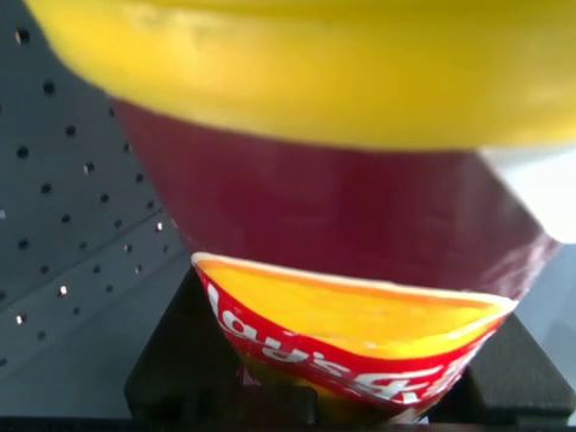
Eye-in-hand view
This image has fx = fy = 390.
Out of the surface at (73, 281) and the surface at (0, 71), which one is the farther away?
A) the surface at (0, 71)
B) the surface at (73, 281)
B
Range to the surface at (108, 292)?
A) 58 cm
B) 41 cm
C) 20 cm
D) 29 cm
D
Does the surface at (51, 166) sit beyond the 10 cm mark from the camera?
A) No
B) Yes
B
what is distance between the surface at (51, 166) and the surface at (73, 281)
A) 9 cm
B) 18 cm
A
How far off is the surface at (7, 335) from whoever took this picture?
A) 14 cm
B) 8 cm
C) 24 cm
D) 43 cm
C
